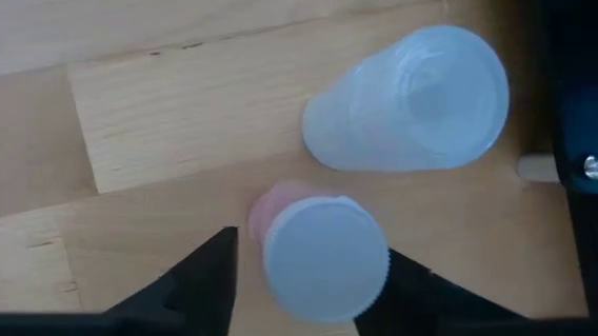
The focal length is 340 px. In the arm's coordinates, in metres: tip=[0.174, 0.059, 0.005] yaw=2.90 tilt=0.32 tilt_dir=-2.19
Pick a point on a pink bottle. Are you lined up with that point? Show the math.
Pink bottle: at (324, 254)
Where the gripper would land: (294, 237)
Offset right in the image ≈ -0.002 m
Offset up in the image ≈ 0.006 m (measured parallel to the ground, though from here the point appears below the landing spot)
Image right, in the arm's axes = (cos(yaw), sin(yaw)) = (cos(2.90), sin(2.90)) = (-0.971, 0.239)
Image up, in the arm's axes = (-sin(yaw), cos(yaw)) = (-0.239, -0.971)
Move = offset right · image right + offset up · image up = -0.002 · (-0.971, 0.239) + 0.006 · (-0.239, -0.971) = (0.001, -0.006) m
New position = tip + move = (0.174, 0.059) + (0.001, -0.006) = (0.175, 0.053) m
Length of the move = √(0.001² + (-0.006)²) = 0.006 m
Lined up (within 0.02 m)? 0.006 < 0.02, so yes
